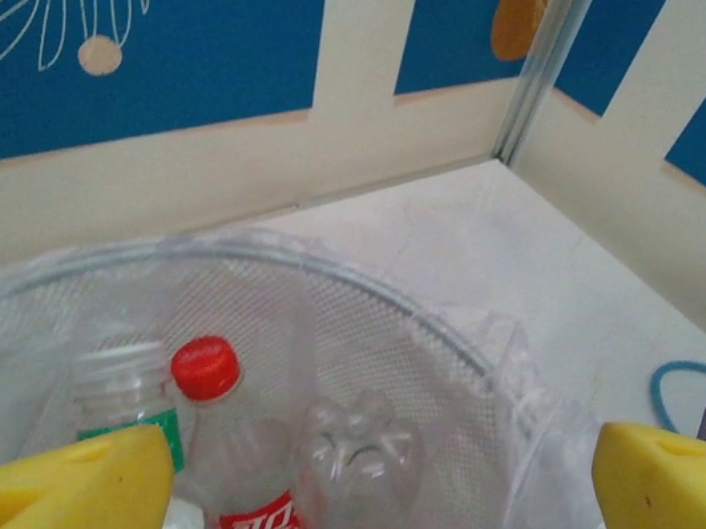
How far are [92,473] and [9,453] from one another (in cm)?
20.3

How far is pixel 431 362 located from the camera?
9.08 inches

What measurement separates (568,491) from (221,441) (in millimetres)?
179

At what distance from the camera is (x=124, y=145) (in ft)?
1.77

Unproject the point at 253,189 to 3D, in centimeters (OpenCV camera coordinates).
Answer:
(-12.7, -9.6, 67.4)

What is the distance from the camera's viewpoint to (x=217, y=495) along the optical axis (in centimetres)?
28.0

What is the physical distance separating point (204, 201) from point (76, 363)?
431 millimetres

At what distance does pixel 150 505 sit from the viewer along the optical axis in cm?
8.9

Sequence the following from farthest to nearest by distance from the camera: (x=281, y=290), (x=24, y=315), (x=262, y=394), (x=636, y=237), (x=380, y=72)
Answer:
1. (x=636, y=237)
2. (x=380, y=72)
3. (x=262, y=394)
4. (x=281, y=290)
5. (x=24, y=315)

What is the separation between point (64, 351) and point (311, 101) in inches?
18.57

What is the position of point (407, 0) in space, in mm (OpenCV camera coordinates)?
(64, -310, 605)

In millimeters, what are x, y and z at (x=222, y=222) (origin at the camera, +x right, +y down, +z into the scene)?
(-168, -54, 682)

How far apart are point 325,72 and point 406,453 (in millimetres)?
496

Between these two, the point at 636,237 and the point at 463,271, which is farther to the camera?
the point at 636,237

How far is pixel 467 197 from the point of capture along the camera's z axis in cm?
77.9

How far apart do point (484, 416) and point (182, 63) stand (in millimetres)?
455

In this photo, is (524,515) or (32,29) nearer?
(524,515)

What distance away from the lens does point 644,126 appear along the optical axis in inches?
28.02

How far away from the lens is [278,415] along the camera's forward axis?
287 millimetres

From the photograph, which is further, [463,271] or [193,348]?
[463,271]

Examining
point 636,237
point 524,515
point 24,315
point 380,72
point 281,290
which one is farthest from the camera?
point 636,237

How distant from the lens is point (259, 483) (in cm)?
28.2

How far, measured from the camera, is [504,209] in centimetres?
77.5
